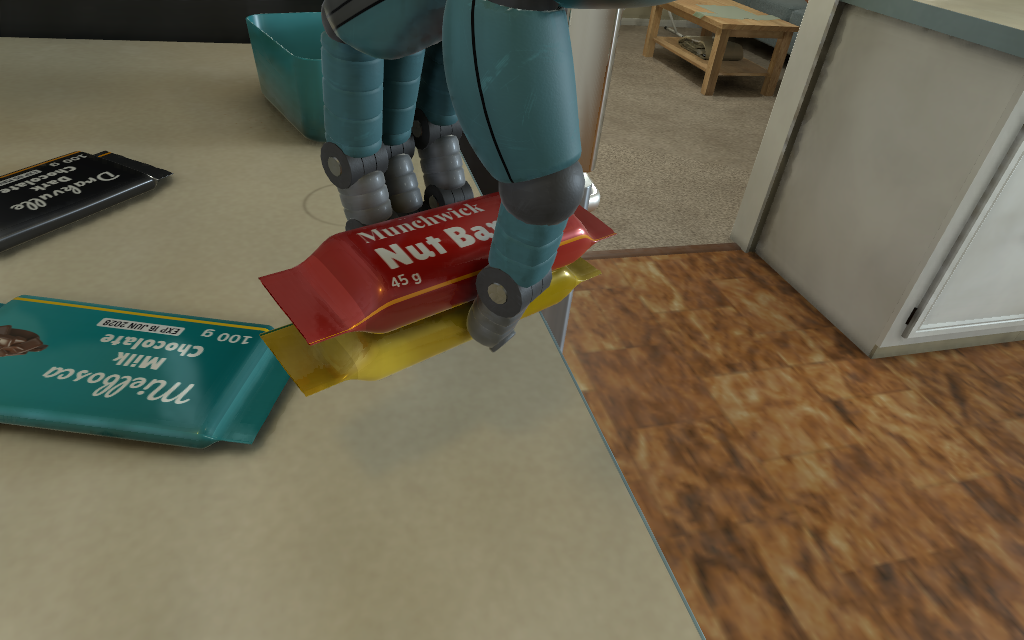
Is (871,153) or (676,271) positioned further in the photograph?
(676,271)

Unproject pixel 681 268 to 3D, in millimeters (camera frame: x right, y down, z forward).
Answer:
(603, -183, 2233)

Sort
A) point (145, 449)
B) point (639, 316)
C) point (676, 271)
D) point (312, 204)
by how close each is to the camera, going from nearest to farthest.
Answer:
point (145, 449) → point (312, 204) → point (639, 316) → point (676, 271)

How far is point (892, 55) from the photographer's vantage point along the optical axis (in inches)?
68.35

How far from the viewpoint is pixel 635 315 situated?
1972mm

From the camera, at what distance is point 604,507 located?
0.835 ft

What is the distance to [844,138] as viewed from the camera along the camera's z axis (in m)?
1.92

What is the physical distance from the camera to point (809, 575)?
1281 millimetres

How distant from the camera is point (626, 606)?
0.22m

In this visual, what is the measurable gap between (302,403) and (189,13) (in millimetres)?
669

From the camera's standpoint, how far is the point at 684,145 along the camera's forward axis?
10.641 feet

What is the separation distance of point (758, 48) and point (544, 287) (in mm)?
5971

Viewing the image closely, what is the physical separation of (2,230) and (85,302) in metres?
0.10

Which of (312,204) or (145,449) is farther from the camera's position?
(312,204)

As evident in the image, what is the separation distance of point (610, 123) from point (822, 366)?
2.02 m

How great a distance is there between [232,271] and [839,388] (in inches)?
70.51

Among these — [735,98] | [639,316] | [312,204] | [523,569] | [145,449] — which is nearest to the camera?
[523,569]

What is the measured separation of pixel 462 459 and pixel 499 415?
1.24 inches

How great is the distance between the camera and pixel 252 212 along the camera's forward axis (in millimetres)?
424

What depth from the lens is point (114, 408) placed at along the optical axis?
25.7 cm

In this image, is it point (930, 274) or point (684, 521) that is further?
point (930, 274)

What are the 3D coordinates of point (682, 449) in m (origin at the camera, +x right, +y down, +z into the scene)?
(0.416, 0.316, 1.530)

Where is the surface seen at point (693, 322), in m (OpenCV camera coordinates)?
(0.569, 0.008, 1.969)
